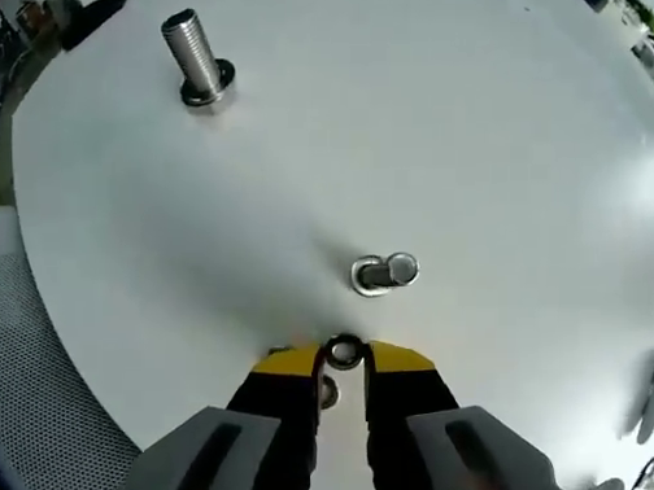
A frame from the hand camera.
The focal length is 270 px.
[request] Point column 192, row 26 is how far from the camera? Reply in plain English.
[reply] 0.086 meters.
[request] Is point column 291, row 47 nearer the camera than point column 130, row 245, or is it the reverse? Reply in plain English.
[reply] The closer one is point column 130, row 245.
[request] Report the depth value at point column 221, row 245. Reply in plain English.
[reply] The camera is 0.135 meters from point column 221, row 245.
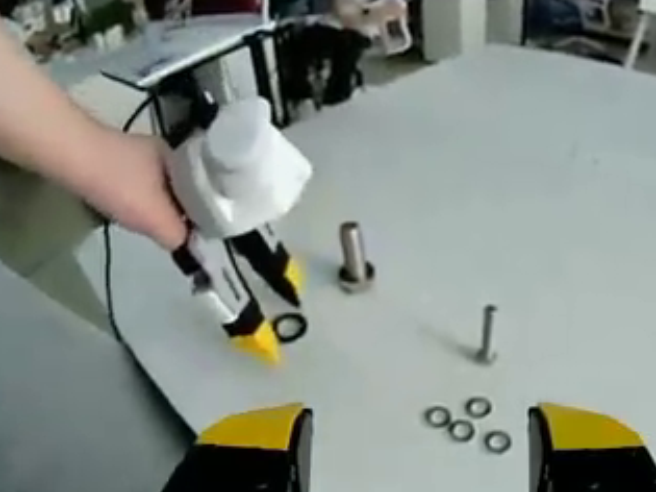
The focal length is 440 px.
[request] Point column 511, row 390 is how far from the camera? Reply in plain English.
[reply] 0.294 meters.
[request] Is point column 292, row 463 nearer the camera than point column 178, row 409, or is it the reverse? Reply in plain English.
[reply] The closer one is point column 292, row 463.
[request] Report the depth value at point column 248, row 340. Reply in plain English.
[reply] The camera is 0.328 meters from point column 248, row 340.
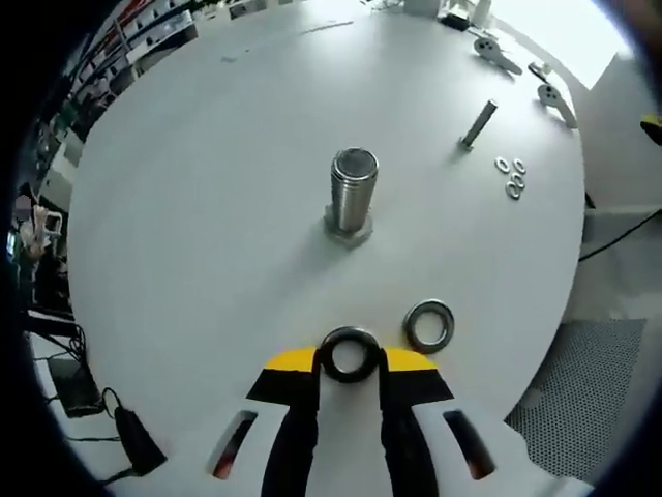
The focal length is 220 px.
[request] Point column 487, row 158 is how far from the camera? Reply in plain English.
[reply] 0.171 meters.
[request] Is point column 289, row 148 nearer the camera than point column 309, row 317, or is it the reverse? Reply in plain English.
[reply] The closer one is point column 309, row 317.
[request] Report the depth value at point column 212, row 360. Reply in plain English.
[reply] The camera is 0.119 meters from point column 212, row 360.
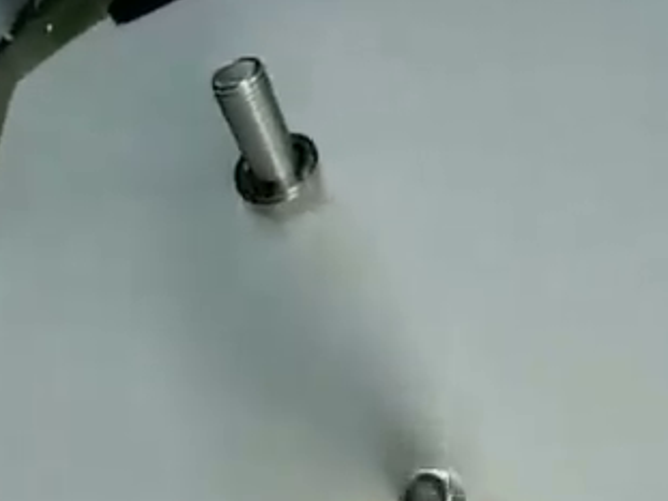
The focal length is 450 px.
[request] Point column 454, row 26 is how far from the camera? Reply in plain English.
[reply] 0.251 meters.
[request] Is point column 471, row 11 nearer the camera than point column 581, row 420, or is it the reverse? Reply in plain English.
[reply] The closer one is point column 581, row 420.
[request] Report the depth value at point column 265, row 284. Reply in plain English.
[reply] The camera is 0.178 meters from point column 265, row 284.
